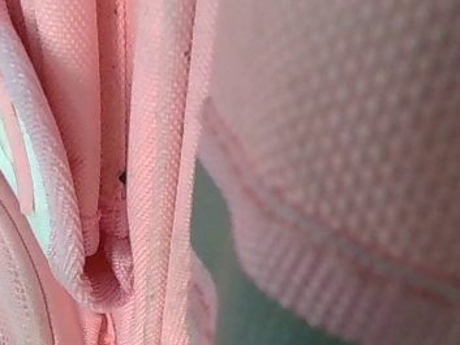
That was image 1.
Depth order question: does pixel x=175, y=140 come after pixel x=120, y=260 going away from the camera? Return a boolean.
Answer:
False
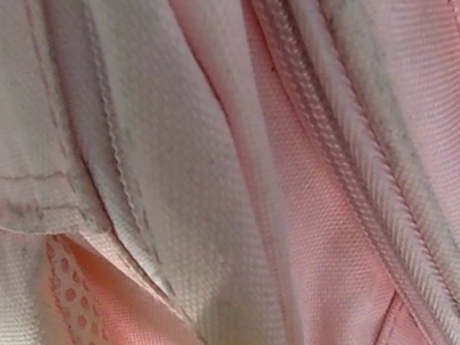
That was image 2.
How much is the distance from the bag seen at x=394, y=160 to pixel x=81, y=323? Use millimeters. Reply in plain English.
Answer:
The distance from the bag seen at x=394, y=160 to pixel x=81, y=323 is 68 mm.
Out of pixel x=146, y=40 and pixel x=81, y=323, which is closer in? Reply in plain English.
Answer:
Between pixel x=146, y=40 and pixel x=81, y=323, the one closer to the camera is pixel x=146, y=40.
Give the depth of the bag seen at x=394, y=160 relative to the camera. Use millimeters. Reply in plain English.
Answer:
The camera is separated from the bag seen at x=394, y=160 by 98 mm.
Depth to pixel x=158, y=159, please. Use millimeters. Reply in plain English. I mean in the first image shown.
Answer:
Pixel x=158, y=159 appears at a camera distance of 116 mm.
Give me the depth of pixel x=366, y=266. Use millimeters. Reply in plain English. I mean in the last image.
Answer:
The photo places pixel x=366, y=266 at a depth of 112 mm.
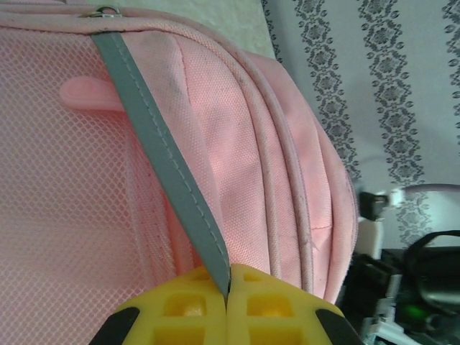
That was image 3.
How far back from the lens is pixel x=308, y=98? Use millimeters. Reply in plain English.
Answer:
The depth of pixel x=308, y=98 is 721 mm.
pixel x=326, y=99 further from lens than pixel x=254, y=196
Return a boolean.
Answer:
True
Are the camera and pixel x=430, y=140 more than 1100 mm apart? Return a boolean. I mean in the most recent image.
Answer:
False
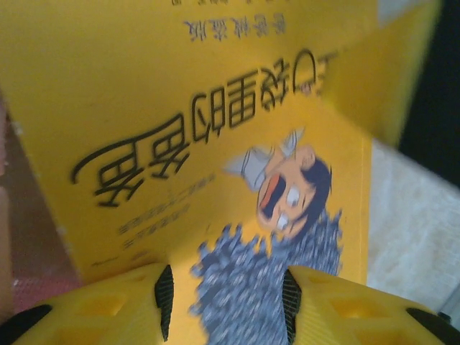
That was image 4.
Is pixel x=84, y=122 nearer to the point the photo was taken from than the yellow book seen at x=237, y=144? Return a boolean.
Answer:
True
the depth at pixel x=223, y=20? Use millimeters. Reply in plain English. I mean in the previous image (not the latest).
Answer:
Pixel x=223, y=20 appears at a camera distance of 539 mm.
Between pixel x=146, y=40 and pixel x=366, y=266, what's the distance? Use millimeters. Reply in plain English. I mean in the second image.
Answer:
The actual distance between pixel x=146, y=40 and pixel x=366, y=266 is close to 69 mm.
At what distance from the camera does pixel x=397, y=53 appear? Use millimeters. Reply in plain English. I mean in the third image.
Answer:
The camera is separated from pixel x=397, y=53 by 567 mm.
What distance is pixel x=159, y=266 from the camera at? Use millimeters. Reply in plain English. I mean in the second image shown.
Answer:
The camera sees pixel x=159, y=266 at a depth of 79 mm.
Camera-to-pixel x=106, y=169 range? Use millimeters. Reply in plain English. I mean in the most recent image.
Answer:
As far as I can tell, pixel x=106, y=169 is 77 mm from the camera.
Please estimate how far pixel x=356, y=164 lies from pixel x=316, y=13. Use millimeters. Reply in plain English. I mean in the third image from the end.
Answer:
The segment joining pixel x=356, y=164 and pixel x=316, y=13 has a length of 28 mm.
